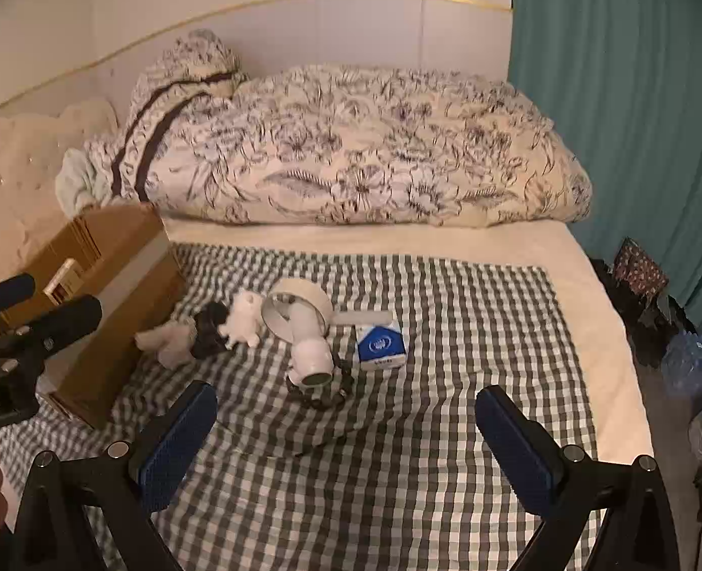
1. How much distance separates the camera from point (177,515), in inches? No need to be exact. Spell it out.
Eight inches
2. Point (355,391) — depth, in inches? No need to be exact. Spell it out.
Thirteen inches
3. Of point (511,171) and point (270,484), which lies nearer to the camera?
Point (270,484)
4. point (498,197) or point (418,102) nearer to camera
Point (498,197)
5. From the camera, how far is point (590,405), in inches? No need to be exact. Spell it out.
Eleven inches
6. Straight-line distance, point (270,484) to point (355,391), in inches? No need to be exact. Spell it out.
Five inches
